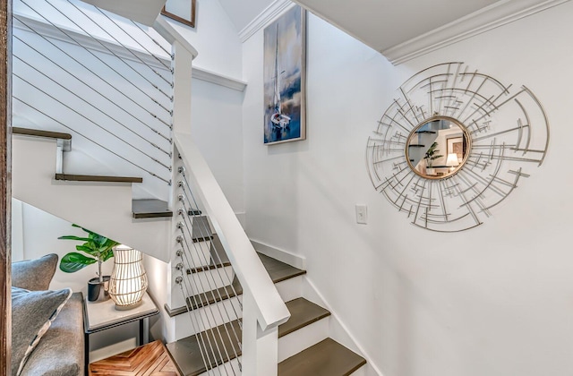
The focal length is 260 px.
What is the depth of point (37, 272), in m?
1.51
